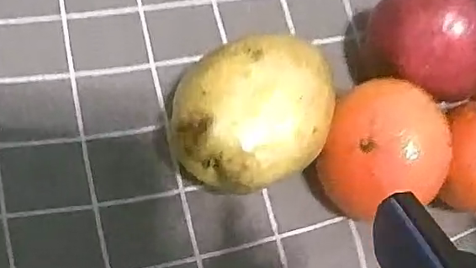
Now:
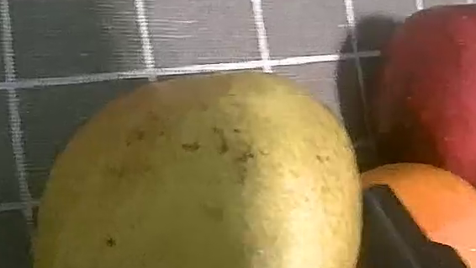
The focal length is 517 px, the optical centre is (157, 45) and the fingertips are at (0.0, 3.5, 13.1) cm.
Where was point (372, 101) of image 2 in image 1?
[366, 59]
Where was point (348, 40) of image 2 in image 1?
[349, 27]
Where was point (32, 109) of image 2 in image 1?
[165, 76]
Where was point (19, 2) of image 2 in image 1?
[151, 23]
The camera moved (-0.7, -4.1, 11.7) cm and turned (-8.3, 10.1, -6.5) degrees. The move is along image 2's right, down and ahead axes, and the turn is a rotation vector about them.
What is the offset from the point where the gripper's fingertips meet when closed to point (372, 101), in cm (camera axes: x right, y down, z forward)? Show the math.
Match in image 1: (366, 59)
Lens distortion: large, but it has little effect on this depth
Without the rotation = (366, 59) rotated by (8.3, -10.1, 6.5) degrees = (268, 3)
Parallax in x = 268 - 372 = -104 px
Pixels from centre = 268 - 157 = 111 px
Depth = (focal length * move right - pixels from centre * move ahead) / parallax = (517 * (-0.7) - 111 * 11.7) / (-104) = (-361.9 - 1298.7) / (-104) = -1660.6 / (-104) = 16.0 cm
Right of the camera ≈ 7.1 cm
Down from the camera ≈ 1.9 cm
From the fingertips = (right, down, depth) - fingertips = (7.1, 1.9, 16.0) - (0.0, 3.5, 13.1) = (7.1, -1.6, 2.9) cm
Between the fingers? no
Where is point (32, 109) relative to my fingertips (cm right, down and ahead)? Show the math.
Match in image 1: (165, 76)
Lens distortion: small
Without the rotation = (165, 76) rotated by (8.3, -10.1, 6.5) degrees = (74, -4)
Parallax in y = -4 - 109 = -113 px
Pixels from centre = -4 - 45 = -49 px
Depth = (focal length * move down - pixels from centre * move ahead) / parallax = (517 * (-4.1) - (-49) * 11.7) / (-113) = (-2119.7 - (-573.3)) / (-113) = -1546.4 / (-113) = 13.7 cm
Right of the camera = (x - centre x) * depth / focal length = (32 - 157) * 13.7 / 517 = -3.3 cm
Down from the camera = (y - centre y) * depth / focal length = (109 - 45) * 13.7 / 517 = 1.7 cm
From the fingertips = (right, down, depth) - fingertips = (-3.3, 1.7, 13.7) - (0.0, 3.5, 13.1) = (-3.3, -1.8, 0.6) cm
Between the fingers? maybe
